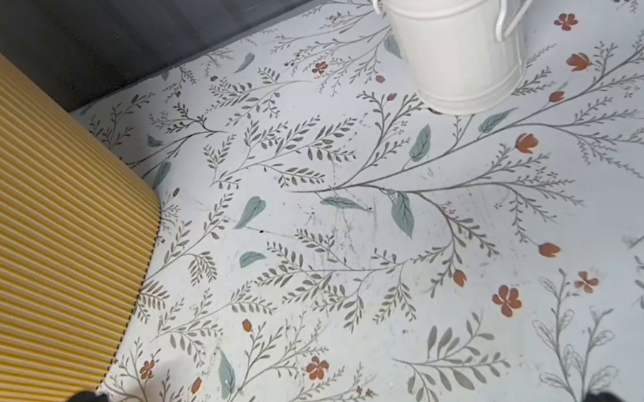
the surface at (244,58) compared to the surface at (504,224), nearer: the surface at (504,224)
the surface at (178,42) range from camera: 55.0 cm
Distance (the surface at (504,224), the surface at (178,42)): 41.6 cm
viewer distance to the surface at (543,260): 29.5 cm
